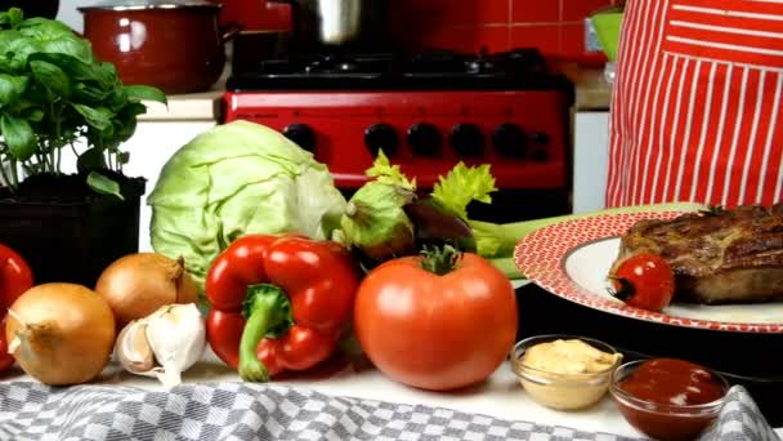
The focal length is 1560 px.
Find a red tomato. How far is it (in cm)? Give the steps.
Pixel: (435, 321)
Endpoints: (354, 320), (517, 323)
Span in pixels = √((517 - 354)² + (323 - 320)²) = 163 px
Actual span ≈ 10.2 cm
Distance = focal length × actual span / span in pixels = 1560 × 10.2 / 163 = 97.6 cm
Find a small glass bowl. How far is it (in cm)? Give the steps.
Pixel: (560, 382)
Endpoints: (511, 366), (608, 386)
Span in pixels = √((608 - 511)² + (386 - 366)²) = 99 px
Actual span ≈ 6.0 cm
Distance = focal length × actual span / span in pixels = 1560 × 6.0 / 99 = 94.5 cm
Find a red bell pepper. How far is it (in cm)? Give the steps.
Pixel: (278, 303)
Endpoints: (210, 346), (350, 258)
Span in pixels = √((350 - 210)² + (346 - 258)²) = 165 px
Actual span ≈ 10.8 cm
Distance = focal length × actual span / span in pixels = 1560 × 10.8 / 165 = 102.1 cm
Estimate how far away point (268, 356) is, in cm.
101.4
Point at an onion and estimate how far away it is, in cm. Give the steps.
Pixel: (61, 333)
Endpoints: (7, 319), (112, 347)
Span in pixels = √((112 - 7)² + (347 - 319)²) = 109 px
Actual span ≈ 6.9 cm
Distance = focal length × actual span / span in pixels = 1560 × 6.9 / 109 = 98.8 cm
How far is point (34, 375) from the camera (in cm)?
100.0
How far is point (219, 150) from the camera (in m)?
1.18
